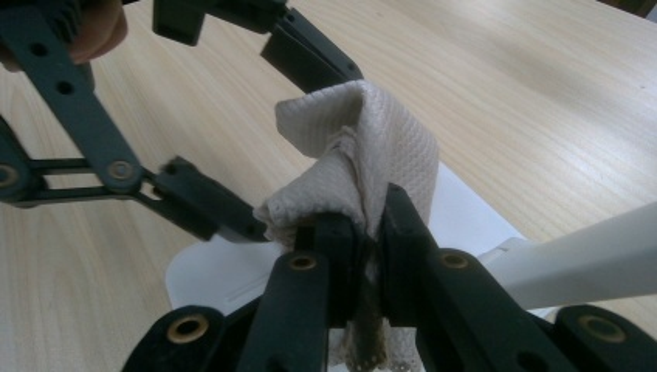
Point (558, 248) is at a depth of nine centimetres.
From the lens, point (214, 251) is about eighteen centimetres away.
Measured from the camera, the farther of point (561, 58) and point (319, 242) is point (561, 58).
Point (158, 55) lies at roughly thirty-one centimetres from the camera.
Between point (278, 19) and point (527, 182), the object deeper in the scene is point (527, 182).
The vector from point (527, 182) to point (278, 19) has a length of eighteen centimetres.
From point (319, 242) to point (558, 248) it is seven centimetres.
